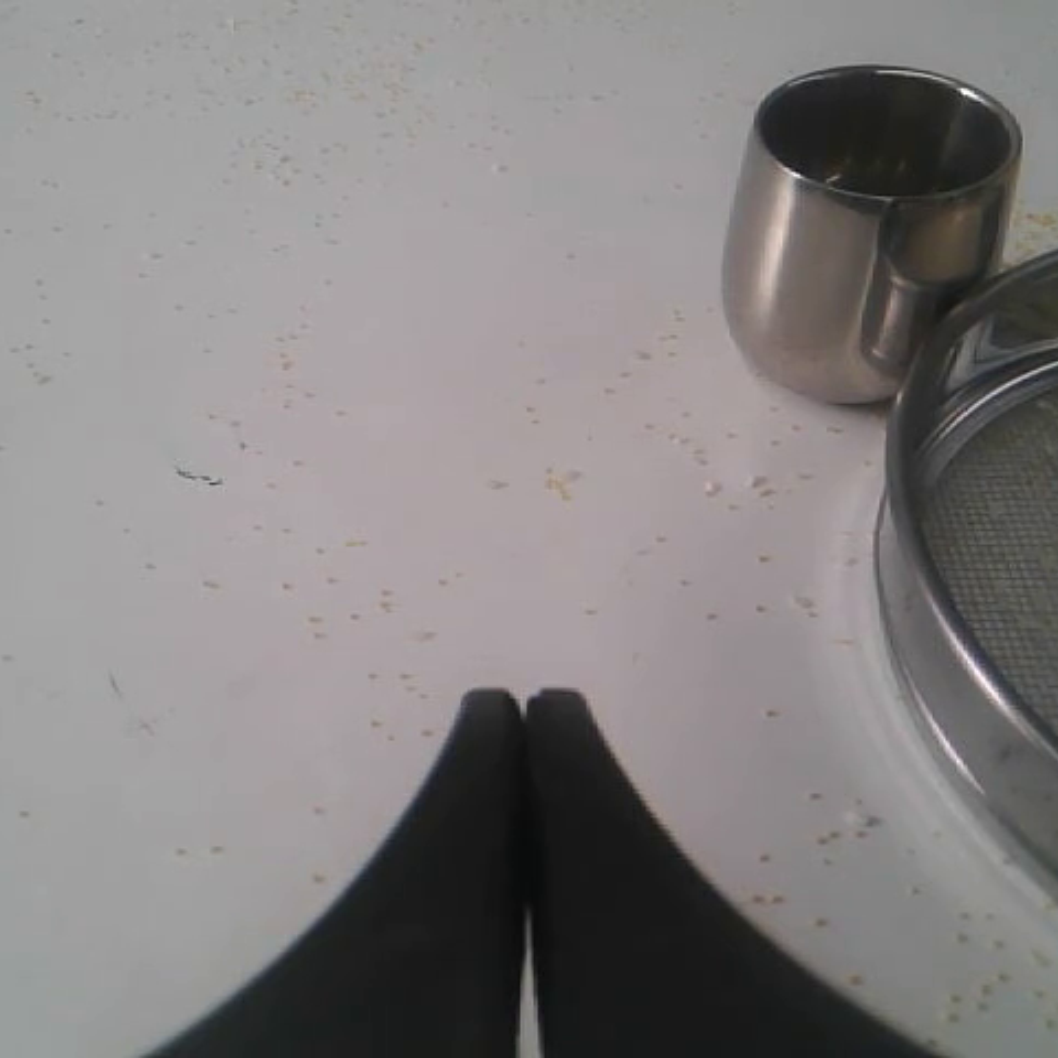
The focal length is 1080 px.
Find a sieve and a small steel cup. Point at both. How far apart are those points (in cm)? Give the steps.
Sieve: at (1045, 530), depth: about 29.1 cm
Small steel cup: at (913, 203), depth: about 27.0 cm
Difference in the image plane: about 9.2 cm
Depth difference = 29.1 - 27.0 = 2.1 cm
Straight-line distance = sqrt(difference in the image plane^2 + depth difference^2) = sqrt(9.2^2 + 2.1^2) = 9.4 cm
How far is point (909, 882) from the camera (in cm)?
23.2
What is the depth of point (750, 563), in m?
0.29
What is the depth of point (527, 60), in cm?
49.5
